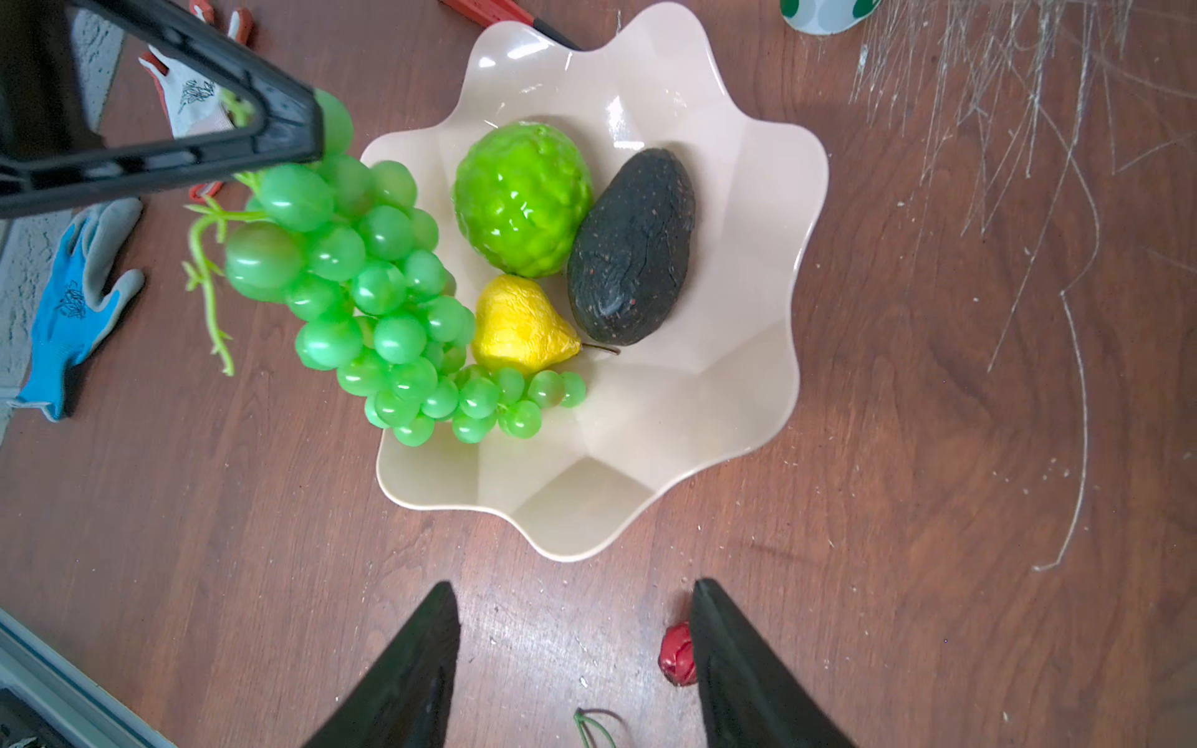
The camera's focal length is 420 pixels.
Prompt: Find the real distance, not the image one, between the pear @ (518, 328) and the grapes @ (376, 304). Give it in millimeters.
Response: 70

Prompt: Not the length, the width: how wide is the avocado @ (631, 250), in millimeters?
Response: 56

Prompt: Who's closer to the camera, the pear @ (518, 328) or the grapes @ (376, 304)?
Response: grapes

